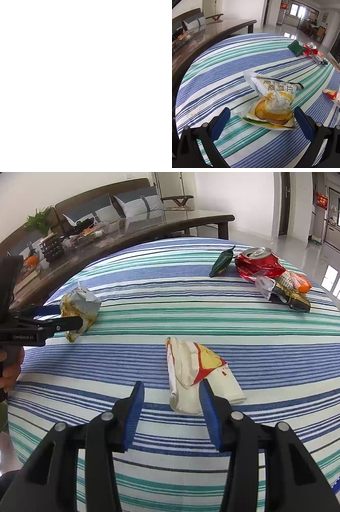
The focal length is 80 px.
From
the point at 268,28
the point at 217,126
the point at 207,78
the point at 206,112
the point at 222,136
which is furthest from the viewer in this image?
the point at 268,28

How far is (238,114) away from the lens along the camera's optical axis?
117mm

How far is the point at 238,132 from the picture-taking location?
0.329ft

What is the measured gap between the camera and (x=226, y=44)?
0.267m

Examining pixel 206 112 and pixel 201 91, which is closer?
pixel 206 112

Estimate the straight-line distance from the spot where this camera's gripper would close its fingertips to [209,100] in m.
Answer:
0.100

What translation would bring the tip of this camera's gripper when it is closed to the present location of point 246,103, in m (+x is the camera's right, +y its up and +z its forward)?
(-0.026, 0.006, 0.002)

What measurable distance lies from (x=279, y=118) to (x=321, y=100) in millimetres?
139

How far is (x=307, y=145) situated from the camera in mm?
83

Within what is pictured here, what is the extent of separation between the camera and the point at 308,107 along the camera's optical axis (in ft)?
0.428

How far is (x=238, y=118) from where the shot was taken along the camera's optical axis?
115mm

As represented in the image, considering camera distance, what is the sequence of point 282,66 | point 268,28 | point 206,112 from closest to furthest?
point 206,112
point 282,66
point 268,28

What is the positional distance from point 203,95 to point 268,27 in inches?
125.54

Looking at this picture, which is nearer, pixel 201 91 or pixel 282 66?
pixel 201 91

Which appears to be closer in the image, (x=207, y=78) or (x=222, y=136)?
(x=222, y=136)

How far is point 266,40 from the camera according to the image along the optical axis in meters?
0.312

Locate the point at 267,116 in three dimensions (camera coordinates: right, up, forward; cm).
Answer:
(1.3, -3.9, 8.9)

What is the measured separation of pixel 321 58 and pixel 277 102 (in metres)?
0.292

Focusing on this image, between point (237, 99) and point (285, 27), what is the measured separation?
4.466 metres

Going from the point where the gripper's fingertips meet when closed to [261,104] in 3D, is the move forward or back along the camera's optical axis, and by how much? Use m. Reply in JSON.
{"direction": "back", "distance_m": 0.037}

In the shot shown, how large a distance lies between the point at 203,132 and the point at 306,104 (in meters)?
0.175

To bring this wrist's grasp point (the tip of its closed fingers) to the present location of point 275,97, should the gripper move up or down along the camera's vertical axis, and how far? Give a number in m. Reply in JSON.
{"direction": "up", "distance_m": 0.024}

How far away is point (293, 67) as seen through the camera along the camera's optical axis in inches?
8.12

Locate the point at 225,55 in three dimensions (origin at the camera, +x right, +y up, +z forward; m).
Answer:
(-0.095, 0.087, 0.218)

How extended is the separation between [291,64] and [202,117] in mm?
254

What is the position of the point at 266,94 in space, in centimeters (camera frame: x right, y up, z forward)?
(1.2, -1.3, 9.1)

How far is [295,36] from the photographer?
82.87 inches
